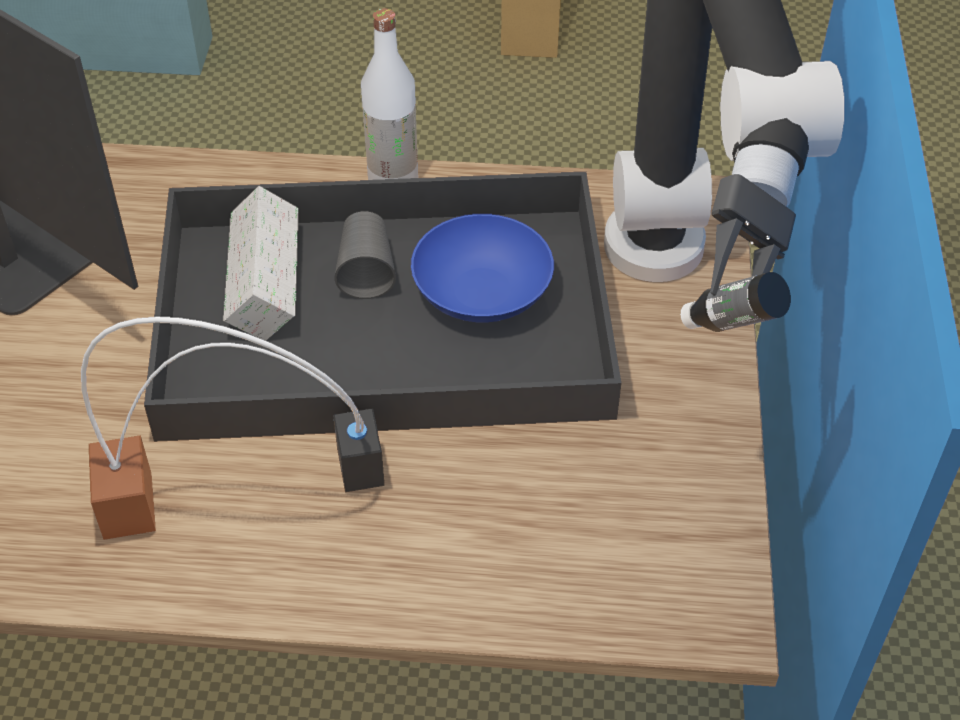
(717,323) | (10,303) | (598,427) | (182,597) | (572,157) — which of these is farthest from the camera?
(572,157)

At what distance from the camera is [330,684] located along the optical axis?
7.895 ft

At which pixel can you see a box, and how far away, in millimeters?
(261,264), 1933 millimeters

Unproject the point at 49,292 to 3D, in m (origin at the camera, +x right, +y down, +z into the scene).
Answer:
(-0.604, -0.095, 2.015)

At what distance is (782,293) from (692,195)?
0.426 m

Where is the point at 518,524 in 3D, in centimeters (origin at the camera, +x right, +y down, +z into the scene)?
(4.7, 20.2, 177.0)

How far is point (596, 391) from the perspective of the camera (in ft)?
6.004

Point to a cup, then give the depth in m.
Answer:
(364,271), 2.035 m

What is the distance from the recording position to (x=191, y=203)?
2.069m

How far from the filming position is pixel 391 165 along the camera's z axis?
82.77 inches

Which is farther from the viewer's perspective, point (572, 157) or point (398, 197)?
point (572, 157)

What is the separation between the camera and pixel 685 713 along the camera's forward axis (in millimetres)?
2374

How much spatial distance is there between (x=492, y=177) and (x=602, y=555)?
24.15 inches

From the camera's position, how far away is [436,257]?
2.036 metres

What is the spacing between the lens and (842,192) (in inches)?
71.44

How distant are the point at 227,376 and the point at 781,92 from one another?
80.5 centimetres

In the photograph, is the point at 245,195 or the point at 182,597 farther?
the point at 245,195

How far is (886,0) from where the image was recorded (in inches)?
66.19

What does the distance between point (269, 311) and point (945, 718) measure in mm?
1317
